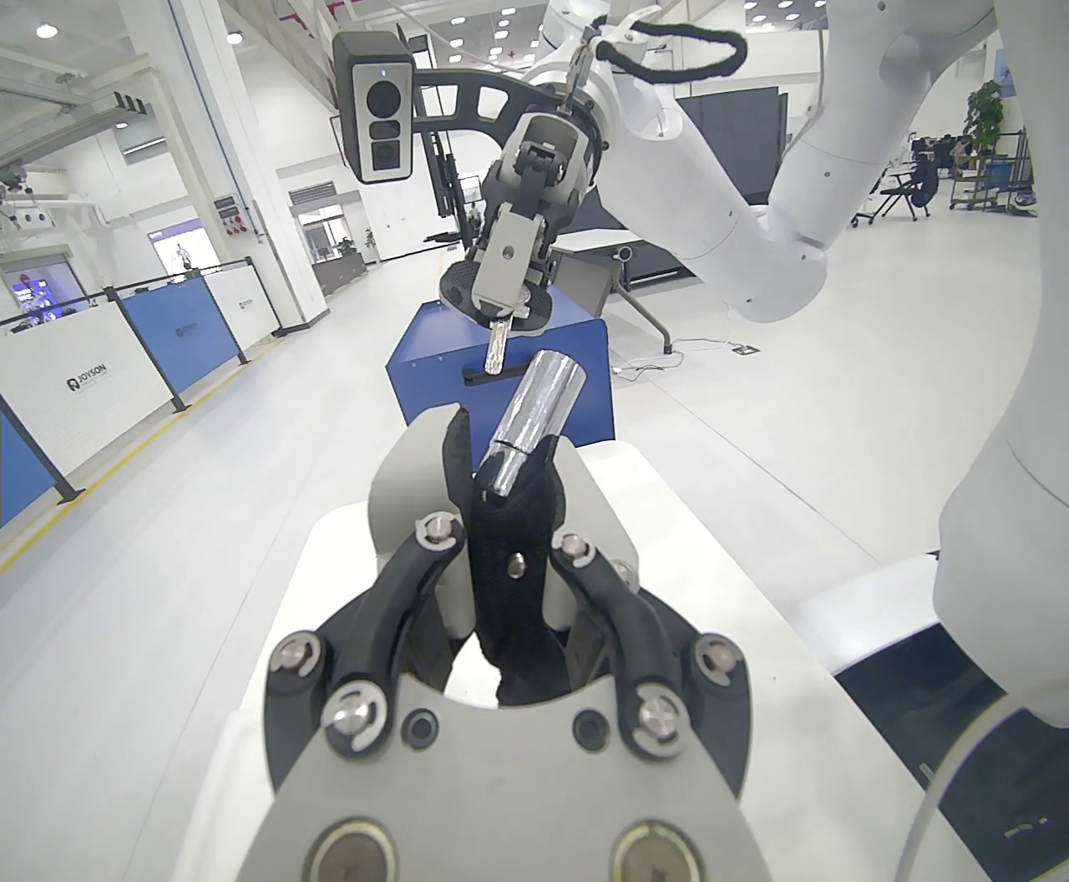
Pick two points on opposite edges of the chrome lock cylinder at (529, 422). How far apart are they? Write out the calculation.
True span ≈ 1.7 cm
Edge pixels: (506, 411), (551, 434)
Span in the image = sqrt((551 - 506)^2 + (434 - 411)^2) = 51 px
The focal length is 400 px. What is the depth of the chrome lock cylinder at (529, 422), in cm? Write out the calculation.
Distance = focal length * true span / span in the image = 400 * 1.7 / 51 = 13.3 cm
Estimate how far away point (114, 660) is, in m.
1.266
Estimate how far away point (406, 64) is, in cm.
19.0
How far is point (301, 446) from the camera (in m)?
2.495
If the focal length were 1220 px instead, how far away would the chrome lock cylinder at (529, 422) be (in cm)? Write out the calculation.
Distance = focal length * true span / span in the image = 1220 * 1.7 / 51 = 40.7 cm
